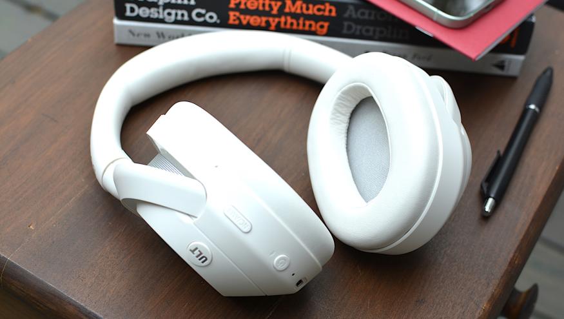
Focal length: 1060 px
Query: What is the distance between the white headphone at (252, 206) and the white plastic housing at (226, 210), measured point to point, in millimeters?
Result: 12 mm.
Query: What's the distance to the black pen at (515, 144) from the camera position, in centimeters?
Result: 61.1 cm.
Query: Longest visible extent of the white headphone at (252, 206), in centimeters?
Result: 18.4 cm.
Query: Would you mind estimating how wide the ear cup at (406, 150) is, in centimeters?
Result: 7.6 cm.
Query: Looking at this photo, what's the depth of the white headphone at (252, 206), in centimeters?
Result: 48.5 cm.
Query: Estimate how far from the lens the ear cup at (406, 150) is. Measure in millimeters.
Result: 513 mm.
